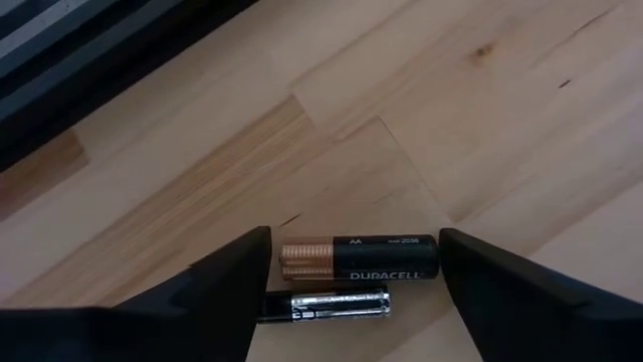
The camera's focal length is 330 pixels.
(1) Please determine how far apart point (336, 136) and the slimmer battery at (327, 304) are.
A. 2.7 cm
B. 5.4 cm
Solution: B
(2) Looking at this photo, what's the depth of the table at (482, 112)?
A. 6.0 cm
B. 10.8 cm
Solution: B
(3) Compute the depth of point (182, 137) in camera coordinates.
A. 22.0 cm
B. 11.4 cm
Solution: B
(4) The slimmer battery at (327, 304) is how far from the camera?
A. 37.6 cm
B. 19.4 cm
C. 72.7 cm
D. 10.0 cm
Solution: D
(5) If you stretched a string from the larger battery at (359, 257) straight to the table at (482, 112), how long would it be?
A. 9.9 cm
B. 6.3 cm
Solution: B
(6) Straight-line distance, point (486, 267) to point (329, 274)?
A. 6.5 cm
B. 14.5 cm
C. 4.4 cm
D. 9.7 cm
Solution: C
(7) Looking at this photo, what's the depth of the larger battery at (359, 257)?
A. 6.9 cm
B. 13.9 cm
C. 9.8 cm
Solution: C
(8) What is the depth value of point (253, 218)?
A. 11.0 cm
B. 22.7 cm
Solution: A
